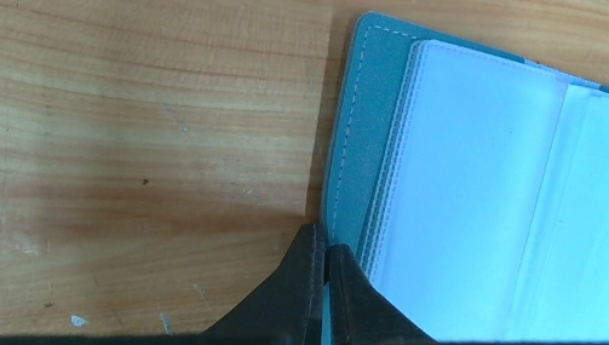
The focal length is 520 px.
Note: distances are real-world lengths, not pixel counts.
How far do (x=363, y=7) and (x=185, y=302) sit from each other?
0.095m

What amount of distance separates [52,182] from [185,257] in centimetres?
3.7

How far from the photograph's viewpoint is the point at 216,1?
133 millimetres

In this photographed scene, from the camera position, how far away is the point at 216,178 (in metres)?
0.139

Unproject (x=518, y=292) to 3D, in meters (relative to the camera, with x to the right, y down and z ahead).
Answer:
(0.072, 0.040, 0.170)

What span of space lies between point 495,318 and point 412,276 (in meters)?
0.038

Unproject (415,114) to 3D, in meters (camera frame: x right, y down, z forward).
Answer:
(0.031, -0.016, 0.146)

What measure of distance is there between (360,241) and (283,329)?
0.224ft

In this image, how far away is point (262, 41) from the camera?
13.9 cm

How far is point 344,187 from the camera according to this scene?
14.7 centimetres

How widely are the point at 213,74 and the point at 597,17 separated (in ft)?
0.468

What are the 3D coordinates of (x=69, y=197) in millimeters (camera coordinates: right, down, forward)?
(-55, 6, 126)

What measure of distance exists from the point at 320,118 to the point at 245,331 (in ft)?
0.256

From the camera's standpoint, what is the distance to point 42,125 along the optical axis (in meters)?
0.122

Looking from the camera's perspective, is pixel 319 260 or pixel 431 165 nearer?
pixel 319 260

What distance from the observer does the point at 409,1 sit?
154mm

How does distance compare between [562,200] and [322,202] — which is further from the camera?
[562,200]

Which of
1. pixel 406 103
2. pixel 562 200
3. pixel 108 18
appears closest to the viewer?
pixel 108 18

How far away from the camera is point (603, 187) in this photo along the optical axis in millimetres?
176

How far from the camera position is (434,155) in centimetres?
15.0

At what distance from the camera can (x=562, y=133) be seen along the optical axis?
0.542ft

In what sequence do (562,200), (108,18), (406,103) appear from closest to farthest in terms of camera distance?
(108,18), (406,103), (562,200)
